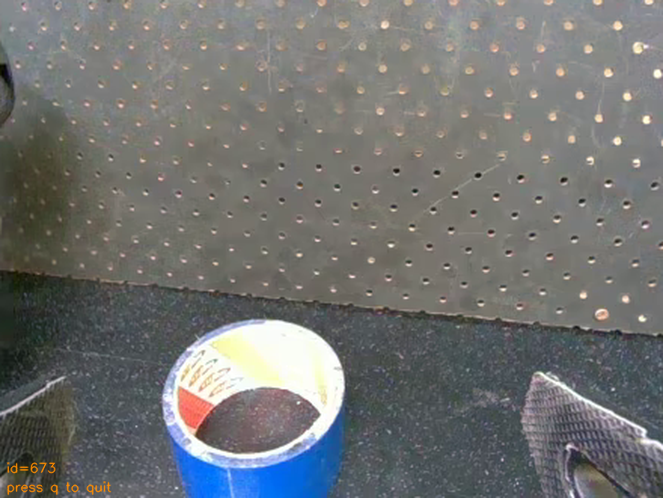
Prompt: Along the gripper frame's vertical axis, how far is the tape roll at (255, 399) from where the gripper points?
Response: down 0.155 m

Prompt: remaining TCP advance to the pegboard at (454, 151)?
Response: 0.228 m

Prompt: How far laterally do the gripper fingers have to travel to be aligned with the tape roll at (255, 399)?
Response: left 0.030 m

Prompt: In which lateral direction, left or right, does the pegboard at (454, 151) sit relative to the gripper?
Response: right

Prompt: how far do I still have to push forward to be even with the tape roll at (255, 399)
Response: 0.139 m

